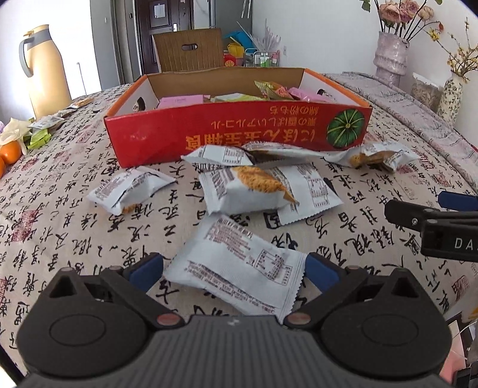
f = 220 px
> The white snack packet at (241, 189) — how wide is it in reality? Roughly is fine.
About 4 centimeters, judging by the image.
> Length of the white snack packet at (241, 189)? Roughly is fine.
About 6 centimeters, I think.
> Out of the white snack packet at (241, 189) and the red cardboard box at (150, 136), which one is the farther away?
The red cardboard box, it's more distant.
